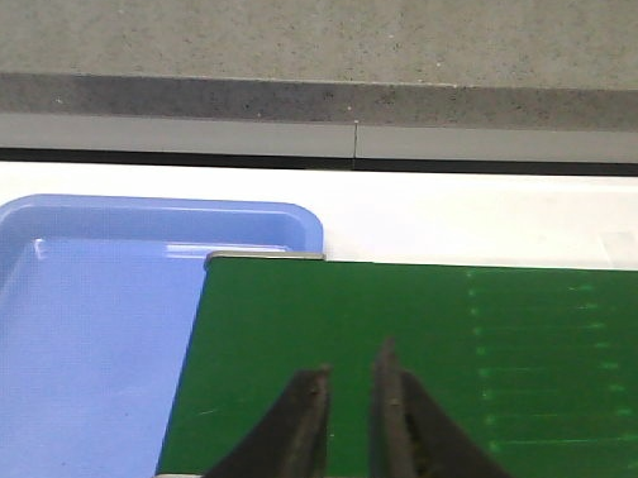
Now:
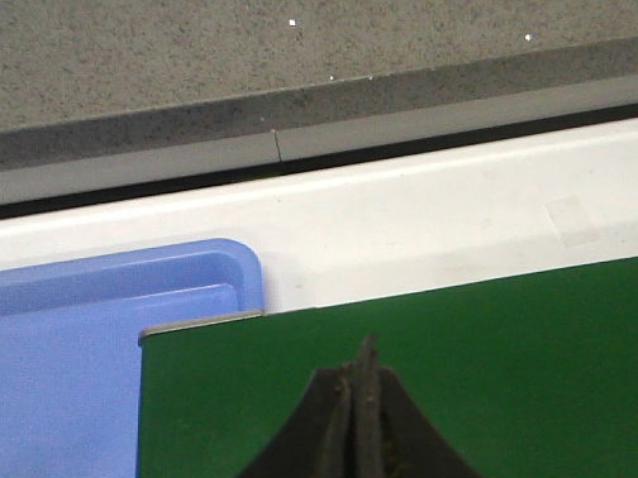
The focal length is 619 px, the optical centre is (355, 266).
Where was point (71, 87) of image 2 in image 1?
[188, 53]
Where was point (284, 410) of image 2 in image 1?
[330, 339]
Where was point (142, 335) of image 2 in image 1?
[210, 257]
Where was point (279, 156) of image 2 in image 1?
[354, 152]
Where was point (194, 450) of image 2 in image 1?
[240, 357]
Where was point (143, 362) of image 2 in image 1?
[205, 284]
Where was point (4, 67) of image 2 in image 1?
[132, 30]
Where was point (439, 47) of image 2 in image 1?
[522, 73]
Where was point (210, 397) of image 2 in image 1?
[263, 317]
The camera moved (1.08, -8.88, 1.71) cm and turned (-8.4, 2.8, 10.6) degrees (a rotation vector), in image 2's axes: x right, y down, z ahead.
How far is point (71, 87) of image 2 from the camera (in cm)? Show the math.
In image 1: (188, 53)
Lens distortion: small
Corrected for the turn = (188, 53) rotated by (8.4, -2.8, -10.6) degrees = (96, -18)
Parallax in y = -18 - 87 = -105 px
Pixels from centre = -18 - 266 = -284 px
Depth = (focal length * move down - pixels from centre * move ahead) / parallax = (619 * (-8.88) - (-284) * 1.71) / (-105) = (-5496.72 - (-485.64)) / (-105) = -5011.08 / (-105) = 47.7 cm
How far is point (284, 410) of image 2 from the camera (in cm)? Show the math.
In image 1: (330, 339)
Lens distortion: small
Corrected for the turn = (330, 339) rotated by (8.4, -2.8, -10.6) degrees = (305, 255)
Parallax in y = 255 - 410 = -155 px
Pixels from centre = 255 - 266 = -11 px
Depth = (focal length * move down - pixels from centre * move ahead) / parallax = (619 * (-8.88) - (-11) * 1.71) / (-155) = (-5496.72 - (-18.81)) / (-155) = -5477.91 / (-155) = 35.3 cm
